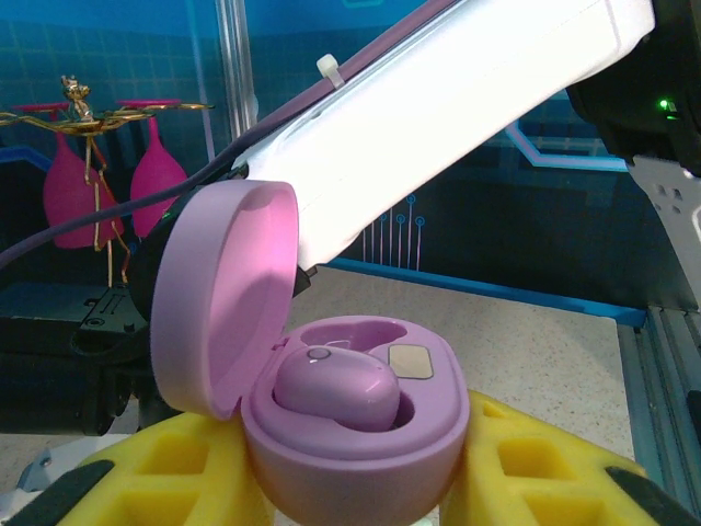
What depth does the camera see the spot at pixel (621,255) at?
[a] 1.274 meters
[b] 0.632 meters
b

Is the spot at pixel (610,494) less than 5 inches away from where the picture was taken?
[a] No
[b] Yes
b

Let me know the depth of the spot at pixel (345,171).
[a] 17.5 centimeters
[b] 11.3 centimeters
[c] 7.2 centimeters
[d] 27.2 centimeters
a

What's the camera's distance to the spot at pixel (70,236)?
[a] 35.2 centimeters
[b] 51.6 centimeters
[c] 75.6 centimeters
b

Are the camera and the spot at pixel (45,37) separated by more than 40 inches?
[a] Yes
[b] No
b

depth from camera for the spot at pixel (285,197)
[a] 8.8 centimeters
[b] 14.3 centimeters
a

